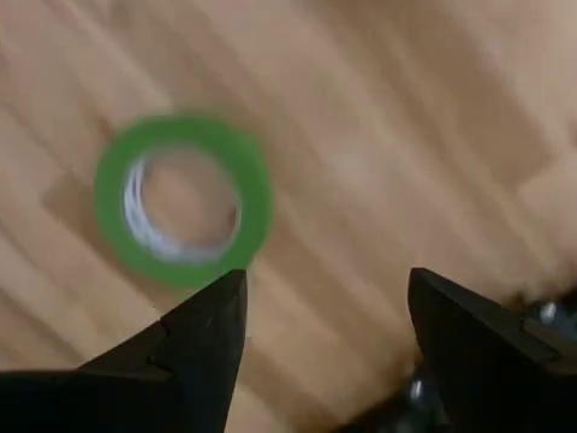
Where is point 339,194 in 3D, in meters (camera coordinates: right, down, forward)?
(0.036, -0.015, 0.271)

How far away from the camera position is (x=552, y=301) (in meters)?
0.279

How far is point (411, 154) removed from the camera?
25.6 cm

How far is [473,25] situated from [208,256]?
0.222m

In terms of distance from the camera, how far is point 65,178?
28.9cm

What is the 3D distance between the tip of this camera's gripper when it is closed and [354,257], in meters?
0.182

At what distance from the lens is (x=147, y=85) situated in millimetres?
259

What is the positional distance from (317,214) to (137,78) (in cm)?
15.2

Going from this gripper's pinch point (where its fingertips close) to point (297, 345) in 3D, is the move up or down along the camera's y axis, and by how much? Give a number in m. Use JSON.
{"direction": "down", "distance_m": 0.088}

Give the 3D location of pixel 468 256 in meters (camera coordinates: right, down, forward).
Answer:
(0.130, 0.029, 0.277)

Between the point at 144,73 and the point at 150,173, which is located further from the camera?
the point at 150,173

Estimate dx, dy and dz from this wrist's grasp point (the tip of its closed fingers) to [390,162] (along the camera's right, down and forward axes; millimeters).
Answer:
(56, -55, 151)

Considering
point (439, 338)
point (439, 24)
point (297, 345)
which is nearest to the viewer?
point (439, 338)

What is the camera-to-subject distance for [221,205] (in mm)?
280

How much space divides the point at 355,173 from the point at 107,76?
7.02 inches

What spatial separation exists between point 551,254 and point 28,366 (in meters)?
0.449

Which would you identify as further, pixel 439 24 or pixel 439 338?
pixel 439 24

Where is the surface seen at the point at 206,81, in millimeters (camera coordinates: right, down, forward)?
(-53, -88, 254)

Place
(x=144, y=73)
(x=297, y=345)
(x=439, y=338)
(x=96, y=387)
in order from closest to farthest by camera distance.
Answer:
(x=96, y=387), (x=439, y=338), (x=144, y=73), (x=297, y=345)

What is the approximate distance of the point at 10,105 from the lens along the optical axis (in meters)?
0.274

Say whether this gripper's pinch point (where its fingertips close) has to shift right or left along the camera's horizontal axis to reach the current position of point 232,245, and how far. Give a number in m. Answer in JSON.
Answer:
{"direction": "left", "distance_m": 0.051}

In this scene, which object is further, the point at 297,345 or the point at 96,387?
the point at 297,345

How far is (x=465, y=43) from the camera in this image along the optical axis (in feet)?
0.755

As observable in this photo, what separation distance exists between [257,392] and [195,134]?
0.758 feet

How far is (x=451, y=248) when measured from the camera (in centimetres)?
27.6

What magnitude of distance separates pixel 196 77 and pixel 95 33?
0.070 meters

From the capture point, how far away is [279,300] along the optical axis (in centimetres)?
30.6
